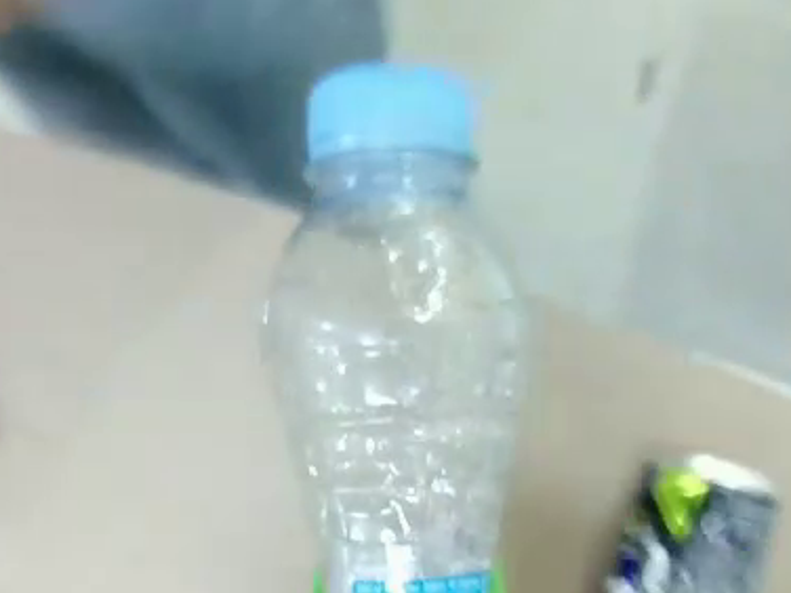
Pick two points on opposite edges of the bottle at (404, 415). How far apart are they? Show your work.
True span ≈ 3.7 cm
Opposite edges: (292, 441), (521, 389)
Span in the image = √((521 - 292)² + (441 - 389)²) = 235 px
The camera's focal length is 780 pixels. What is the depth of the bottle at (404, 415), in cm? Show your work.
Distance = focal length · true span / span in the image = 780 · 3.7 / 235 = 12.3 cm
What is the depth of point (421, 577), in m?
0.112
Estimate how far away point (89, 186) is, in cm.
32.1
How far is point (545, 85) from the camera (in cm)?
119.2
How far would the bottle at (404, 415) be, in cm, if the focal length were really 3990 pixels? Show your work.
Distance = focal length · true span / span in the image = 3990 · 3.7 / 235 = 62.8 cm
